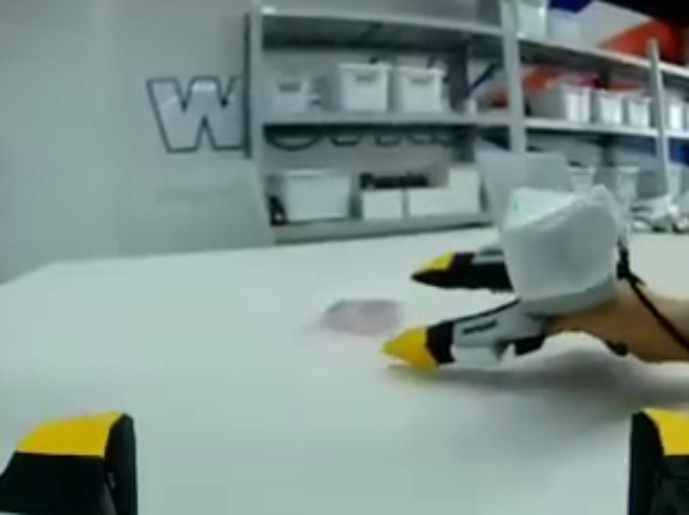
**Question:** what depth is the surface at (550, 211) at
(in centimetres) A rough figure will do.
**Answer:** Around 25 cm.

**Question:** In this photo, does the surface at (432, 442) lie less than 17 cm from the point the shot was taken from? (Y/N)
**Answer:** N.

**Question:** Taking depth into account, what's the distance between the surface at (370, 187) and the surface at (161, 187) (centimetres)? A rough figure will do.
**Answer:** Around 137 cm.

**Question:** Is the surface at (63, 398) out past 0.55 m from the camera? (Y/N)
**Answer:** N.

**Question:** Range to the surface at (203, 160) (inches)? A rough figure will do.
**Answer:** Around 107 in.

